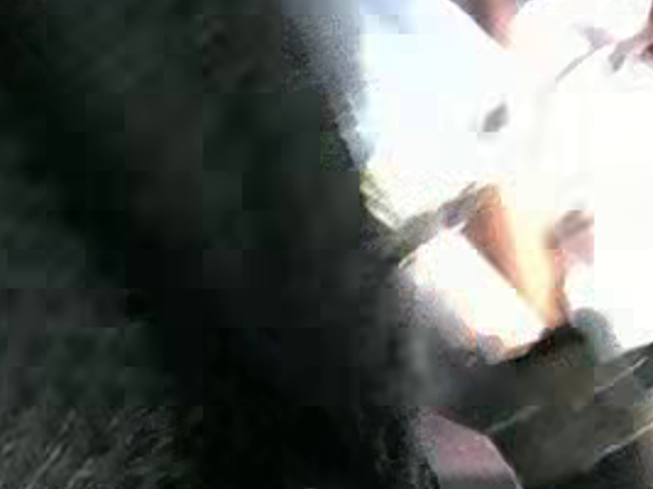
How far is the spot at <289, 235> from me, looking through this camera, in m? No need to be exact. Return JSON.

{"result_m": 0.07}

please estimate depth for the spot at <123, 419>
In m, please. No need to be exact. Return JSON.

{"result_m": 0.08}

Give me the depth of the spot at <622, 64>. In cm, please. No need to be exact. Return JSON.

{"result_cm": 99}

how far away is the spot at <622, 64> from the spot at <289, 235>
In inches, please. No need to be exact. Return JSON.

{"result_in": 38}

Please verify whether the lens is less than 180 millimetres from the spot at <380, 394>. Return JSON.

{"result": true}

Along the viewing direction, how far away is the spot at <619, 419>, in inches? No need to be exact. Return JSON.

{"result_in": 6}

